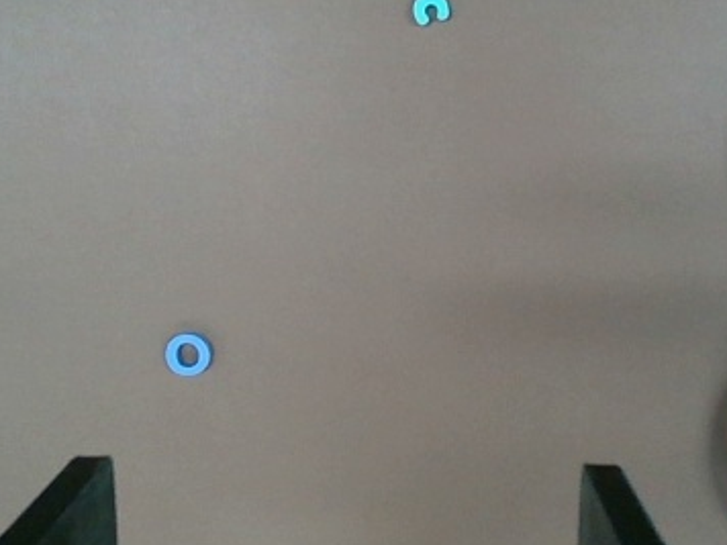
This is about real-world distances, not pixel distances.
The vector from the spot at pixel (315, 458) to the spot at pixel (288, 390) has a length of 6 centimetres.
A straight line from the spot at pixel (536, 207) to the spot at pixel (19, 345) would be 40 centimetres long.
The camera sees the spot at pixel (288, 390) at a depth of 61 centimetres.
